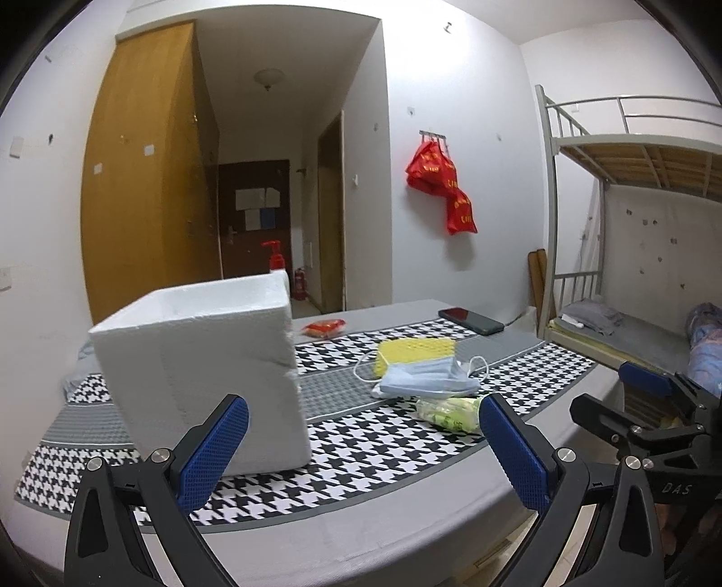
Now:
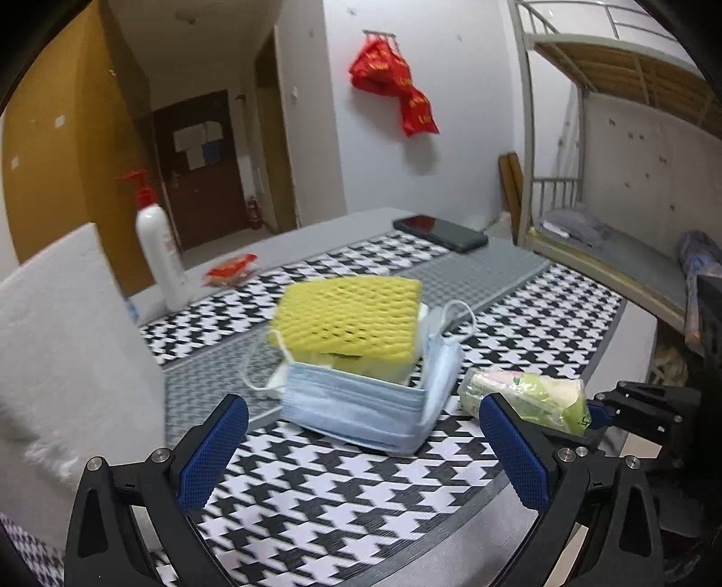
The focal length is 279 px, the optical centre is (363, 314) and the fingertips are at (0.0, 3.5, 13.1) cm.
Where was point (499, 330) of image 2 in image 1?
[501, 376]
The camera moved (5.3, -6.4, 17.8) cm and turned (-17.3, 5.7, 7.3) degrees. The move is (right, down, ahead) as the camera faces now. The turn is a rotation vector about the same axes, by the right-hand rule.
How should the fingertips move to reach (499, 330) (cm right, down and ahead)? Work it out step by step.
Match in image 1: (501, 376)
Lens distortion: too large to triangulate
Depth ≈ 23.3 cm
Right of the camera ≈ 12.5 cm
Down from the camera ≈ 1.4 cm
From the fingertips = (right, down, depth) − fingertips = (12.5, 1.4, 23.3) − (0.0, 3.5, 13.1) = (12.5, -2.1, 10.2) cm
If I closed now, would that point be between the fingertips? no
